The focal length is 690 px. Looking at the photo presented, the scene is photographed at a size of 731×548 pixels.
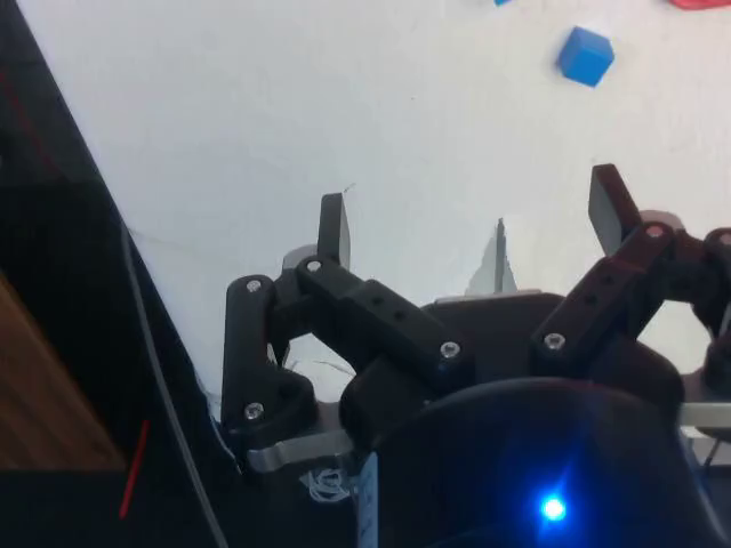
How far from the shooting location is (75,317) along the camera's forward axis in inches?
66.27

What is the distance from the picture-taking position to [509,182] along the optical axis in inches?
26.00

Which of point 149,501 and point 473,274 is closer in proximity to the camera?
point 473,274

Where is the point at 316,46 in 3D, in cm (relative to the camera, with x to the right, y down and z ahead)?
(-4.1, -19.4, 56.2)

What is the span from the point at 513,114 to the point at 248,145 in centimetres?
23.9

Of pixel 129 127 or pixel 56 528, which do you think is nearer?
pixel 129 127

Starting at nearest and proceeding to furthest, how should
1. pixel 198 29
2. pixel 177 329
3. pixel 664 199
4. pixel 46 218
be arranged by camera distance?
pixel 198 29 < pixel 664 199 < pixel 177 329 < pixel 46 218

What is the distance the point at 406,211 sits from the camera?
0.693m

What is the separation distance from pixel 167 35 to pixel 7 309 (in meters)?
0.652

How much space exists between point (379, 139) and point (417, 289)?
0.208 meters

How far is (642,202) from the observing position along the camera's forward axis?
676mm

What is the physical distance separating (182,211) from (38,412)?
73.5 cm

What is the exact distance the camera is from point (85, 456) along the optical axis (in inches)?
53.80

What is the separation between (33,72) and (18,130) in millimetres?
153

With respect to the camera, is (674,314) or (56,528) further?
(56,528)

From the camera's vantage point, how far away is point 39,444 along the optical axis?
1.327 metres

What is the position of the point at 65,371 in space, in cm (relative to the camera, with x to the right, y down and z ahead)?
(-50.6, 14.3, 117.2)

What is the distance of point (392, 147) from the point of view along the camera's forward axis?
0.635 metres

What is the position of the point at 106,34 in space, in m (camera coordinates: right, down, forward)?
(-0.209, -0.202, 0.563)

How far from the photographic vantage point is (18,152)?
152.6cm

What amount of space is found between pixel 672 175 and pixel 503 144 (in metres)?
0.164

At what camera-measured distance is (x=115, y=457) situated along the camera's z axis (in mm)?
1367

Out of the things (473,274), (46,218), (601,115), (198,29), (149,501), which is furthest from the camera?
(46,218)
